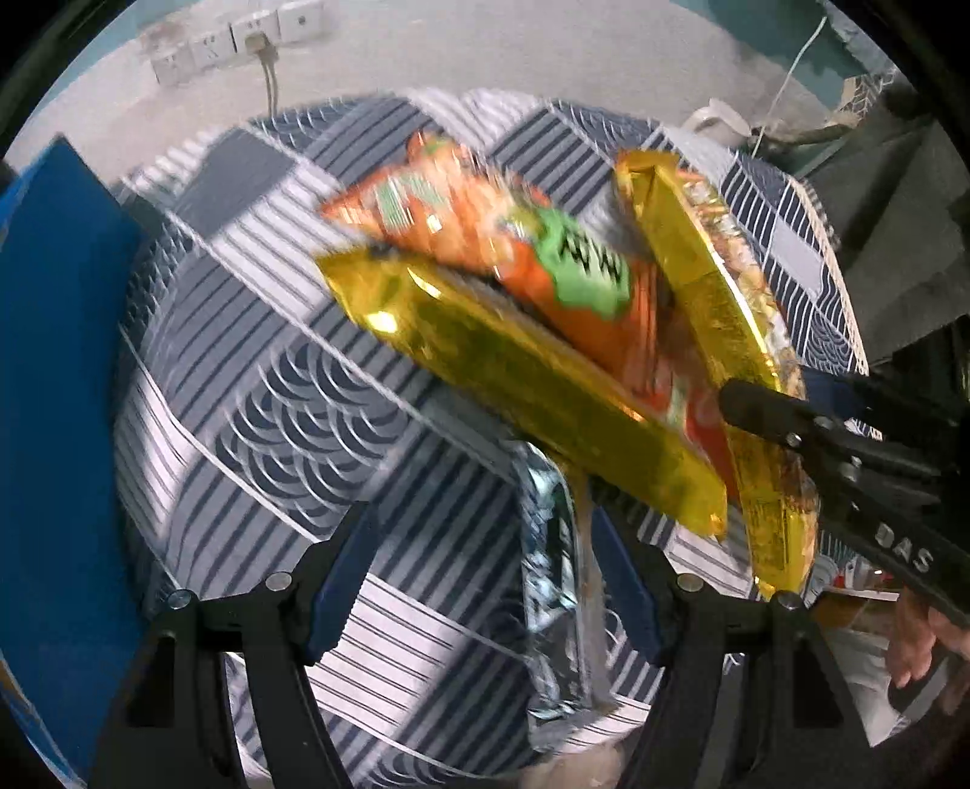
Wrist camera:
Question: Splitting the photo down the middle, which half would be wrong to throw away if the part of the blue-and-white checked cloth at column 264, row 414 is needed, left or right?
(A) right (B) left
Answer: B

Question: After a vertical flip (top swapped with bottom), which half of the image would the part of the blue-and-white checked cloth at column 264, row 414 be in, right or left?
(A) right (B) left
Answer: B

